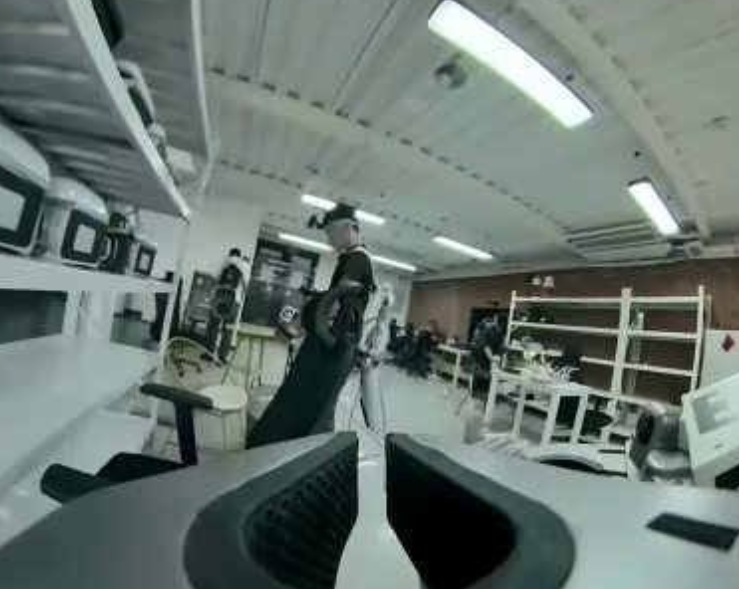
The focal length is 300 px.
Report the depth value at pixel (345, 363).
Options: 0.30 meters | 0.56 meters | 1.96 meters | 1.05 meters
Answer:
0.56 meters
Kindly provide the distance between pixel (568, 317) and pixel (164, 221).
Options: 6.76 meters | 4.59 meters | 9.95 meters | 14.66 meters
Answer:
6.76 meters
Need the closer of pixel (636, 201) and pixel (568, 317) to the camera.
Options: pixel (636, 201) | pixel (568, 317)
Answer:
pixel (636, 201)
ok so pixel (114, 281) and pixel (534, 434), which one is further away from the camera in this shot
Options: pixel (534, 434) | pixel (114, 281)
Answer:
pixel (534, 434)
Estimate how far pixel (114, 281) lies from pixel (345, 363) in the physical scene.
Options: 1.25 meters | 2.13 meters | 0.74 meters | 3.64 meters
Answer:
0.74 meters
